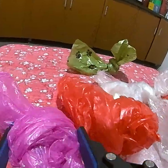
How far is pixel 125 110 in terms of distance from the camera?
133 millimetres

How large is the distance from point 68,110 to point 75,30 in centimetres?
147.7

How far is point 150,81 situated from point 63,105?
0.307m

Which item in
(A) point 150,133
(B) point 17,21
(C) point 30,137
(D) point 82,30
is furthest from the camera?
(D) point 82,30

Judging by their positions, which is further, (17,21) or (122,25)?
(122,25)

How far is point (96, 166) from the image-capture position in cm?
7.0

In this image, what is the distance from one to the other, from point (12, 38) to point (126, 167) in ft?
5.766

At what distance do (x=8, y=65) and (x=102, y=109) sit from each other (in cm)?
21.7

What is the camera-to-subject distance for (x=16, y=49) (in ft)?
1.045

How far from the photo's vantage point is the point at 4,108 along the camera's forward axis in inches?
4.23

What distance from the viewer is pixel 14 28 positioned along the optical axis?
1.335 meters

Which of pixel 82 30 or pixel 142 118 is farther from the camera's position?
pixel 82 30

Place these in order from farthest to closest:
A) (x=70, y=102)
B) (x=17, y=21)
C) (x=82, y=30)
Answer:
(x=82, y=30) → (x=17, y=21) → (x=70, y=102)

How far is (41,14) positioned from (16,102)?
1461mm

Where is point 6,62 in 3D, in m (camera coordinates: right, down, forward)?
(-0.163, -0.050, 0.262)

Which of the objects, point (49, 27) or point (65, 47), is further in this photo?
point (65, 47)

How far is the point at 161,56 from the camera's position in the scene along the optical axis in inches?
73.37

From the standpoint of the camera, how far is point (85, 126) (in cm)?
13.8

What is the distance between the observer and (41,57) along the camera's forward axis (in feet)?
1.027

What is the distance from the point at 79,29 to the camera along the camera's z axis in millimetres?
1500

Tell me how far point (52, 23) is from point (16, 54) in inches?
49.62

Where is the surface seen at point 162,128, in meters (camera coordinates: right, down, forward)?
(0.129, 0.064, 0.186)

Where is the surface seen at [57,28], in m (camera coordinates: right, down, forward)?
(-0.265, -0.621, 1.445)
